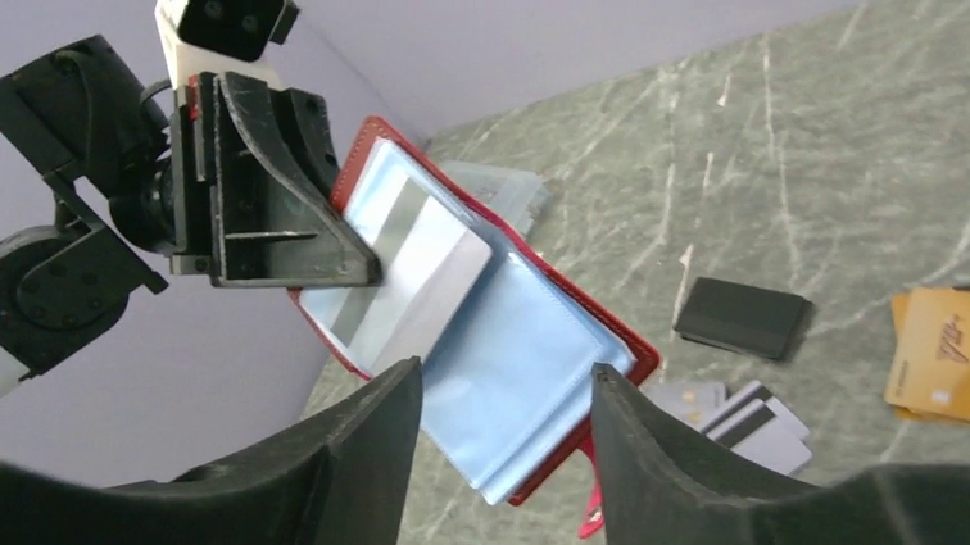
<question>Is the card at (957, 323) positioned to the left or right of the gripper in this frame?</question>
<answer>right</answer>
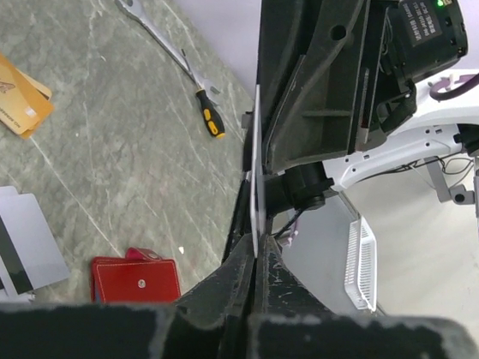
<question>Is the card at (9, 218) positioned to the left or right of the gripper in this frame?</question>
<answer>left</answer>
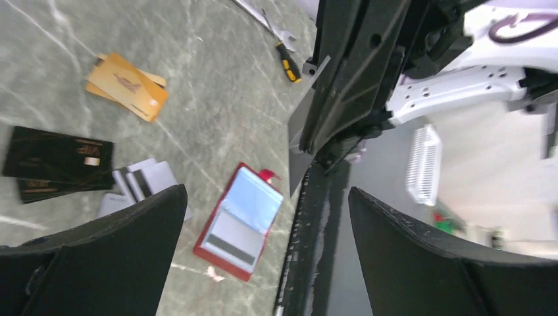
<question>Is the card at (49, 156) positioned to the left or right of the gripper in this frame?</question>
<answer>left</answer>
